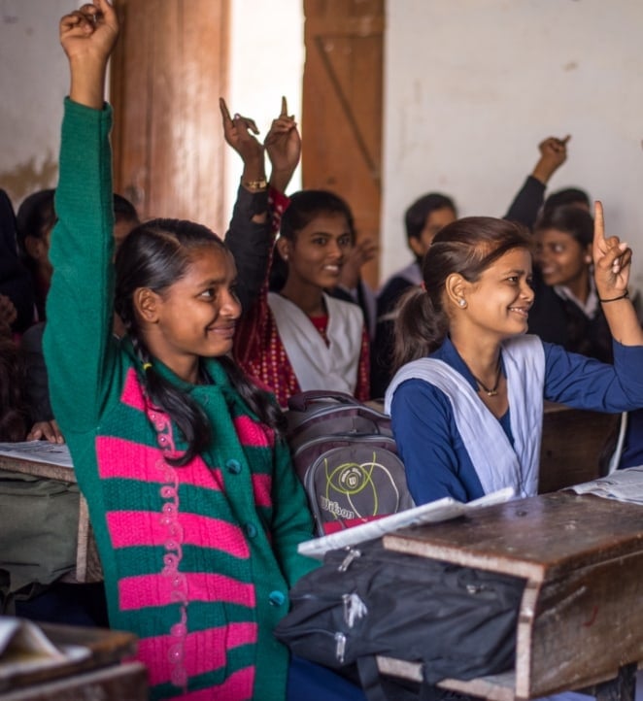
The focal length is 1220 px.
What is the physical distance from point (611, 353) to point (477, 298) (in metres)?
2.78

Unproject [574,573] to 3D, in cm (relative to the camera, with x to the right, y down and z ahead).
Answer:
(41, 37, 200)

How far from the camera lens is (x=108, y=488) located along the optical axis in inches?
90.2

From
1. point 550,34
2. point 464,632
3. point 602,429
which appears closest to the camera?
point 464,632

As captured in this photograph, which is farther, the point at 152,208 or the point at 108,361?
the point at 152,208

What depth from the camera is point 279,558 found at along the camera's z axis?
2.58 meters

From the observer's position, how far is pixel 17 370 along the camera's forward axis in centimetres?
302

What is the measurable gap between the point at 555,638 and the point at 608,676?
22 centimetres

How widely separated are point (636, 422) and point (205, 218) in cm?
381

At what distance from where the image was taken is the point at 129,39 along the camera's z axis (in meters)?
6.47

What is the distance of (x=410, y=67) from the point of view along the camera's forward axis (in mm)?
6598

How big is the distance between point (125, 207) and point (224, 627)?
5.52 ft

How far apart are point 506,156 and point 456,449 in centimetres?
385

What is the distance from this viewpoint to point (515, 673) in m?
2.03

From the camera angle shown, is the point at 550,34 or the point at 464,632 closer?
the point at 464,632

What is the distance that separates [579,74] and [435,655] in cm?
457

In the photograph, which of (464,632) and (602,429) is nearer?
(464,632)

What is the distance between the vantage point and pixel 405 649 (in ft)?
6.77

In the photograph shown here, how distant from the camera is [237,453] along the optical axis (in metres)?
2.44

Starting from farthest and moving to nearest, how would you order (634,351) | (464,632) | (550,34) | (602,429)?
(550,34)
(602,429)
(634,351)
(464,632)

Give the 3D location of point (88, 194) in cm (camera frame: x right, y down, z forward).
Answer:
(-42, -28, 218)

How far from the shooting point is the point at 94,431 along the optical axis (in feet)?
7.52

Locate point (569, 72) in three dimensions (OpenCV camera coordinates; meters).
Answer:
(1.24, -1.39, 6.10)
